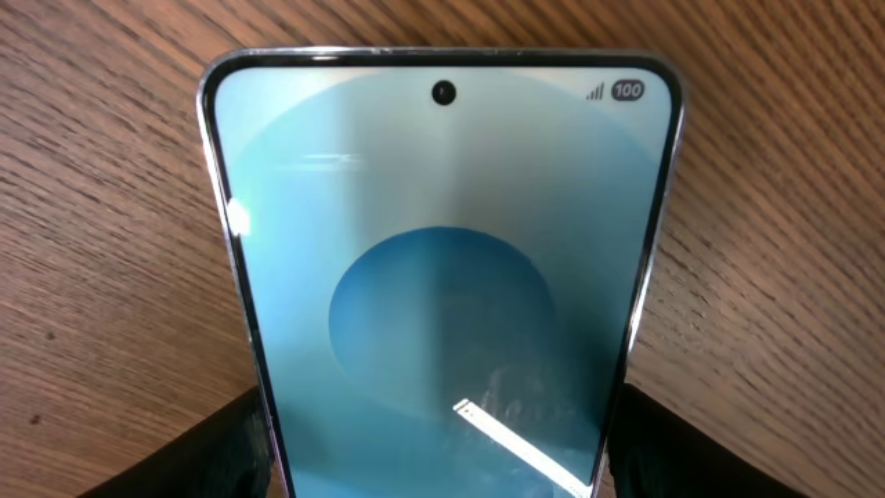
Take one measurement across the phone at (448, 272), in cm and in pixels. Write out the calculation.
Physical span ≈ 7.0 cm
Opposite edges: (235, 272), (649, 272)
Span in pixels = 649 − 235 = 414 px
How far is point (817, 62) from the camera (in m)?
0.075
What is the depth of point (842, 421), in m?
0.115
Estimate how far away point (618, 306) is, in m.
0.078
